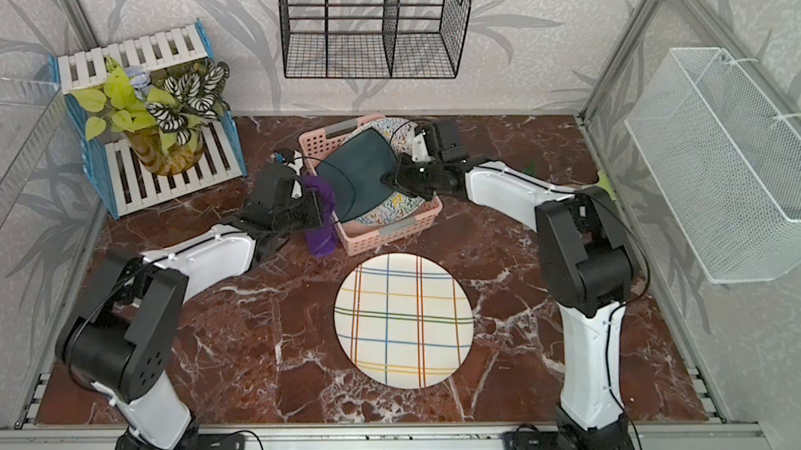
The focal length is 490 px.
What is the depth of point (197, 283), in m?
0.551
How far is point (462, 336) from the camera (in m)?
0.870
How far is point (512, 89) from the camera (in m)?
1.224
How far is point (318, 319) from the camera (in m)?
0.899
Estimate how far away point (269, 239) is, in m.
0.711
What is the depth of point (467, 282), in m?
0.942
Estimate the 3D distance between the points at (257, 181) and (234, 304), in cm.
31.9
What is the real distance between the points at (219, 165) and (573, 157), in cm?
82.7
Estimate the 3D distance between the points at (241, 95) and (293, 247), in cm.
43.8
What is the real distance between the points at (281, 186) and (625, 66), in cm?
87.3
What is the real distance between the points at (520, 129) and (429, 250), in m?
0.427
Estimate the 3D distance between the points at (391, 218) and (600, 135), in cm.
63.7
